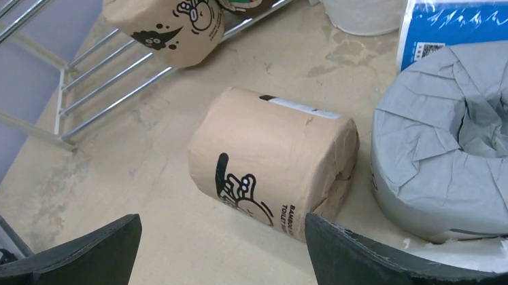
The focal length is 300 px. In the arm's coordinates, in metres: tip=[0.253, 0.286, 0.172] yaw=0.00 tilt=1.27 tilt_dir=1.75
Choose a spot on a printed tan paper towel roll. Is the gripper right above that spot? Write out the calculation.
Printed tan paper towel roll: at (274, 146)
Spot straight below the gripper: (306, 253)
Offset right in the picture ≈ 0.013 m, after correcting for the viewing angle (in raw pixels, the point is left of the landing spot)
Offset up in the picture ≈ 0.061 m
Picture right, in the arm's axes = (cos(yaw), sin(yaw)) = (cos(0.00), sin(0.00)) = (1.000, 0.000)
Picture up, in the arm's axes = (-sin(yaw), cos(yaw)) = (0.000, 1.000)
Move = offset right × picture right + offset up × picture up = 0.013 × (1.000, 0.000) + 0.061 × (0.000, 1.000) = (0.013, 0.061) m
Goal = tip + move = (0.253, 0.286) + (0.013, 0.061) = (0.266, 0.347) m
Length of the move = √(0.013² + 0.061²) = 0.062 m
Lined up (within 0.02 m)? 0.062 ≥ 0.02, so no
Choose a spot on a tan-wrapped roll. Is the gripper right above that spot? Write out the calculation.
Tan-wrapped roll: at (162, 9)
Spot straight below the gripper: (306, 253)
Offset right in the picture ≈ -0.085 m
Offset up in the picture ≈ 0.239 m
Picture right, in the arm's axes = (cos(yaw), sin(yaw)) = (cos(0.00), sin(0.00)) = (1.000, 0.000)
Picture up, in the arm's axes = (-sin(yaw), cos(yaw)) = (0.000, 1.000)
Move = offset right × picture right + offset up × picture up = -0.085 × (1.000, 0.000) + 0.239 × (0.000, 1.000) = (-0.085, 0.239) m
Goal = tip + move = (0.253, 0.286) + (-0.085, 0.239) = (0.168, 0.525) m
Length of the move = √((-0.085)² + 0.239²) = 0.254 m
Lined up (within 0.02 m)? 0.254 ≥ 0.02, so no
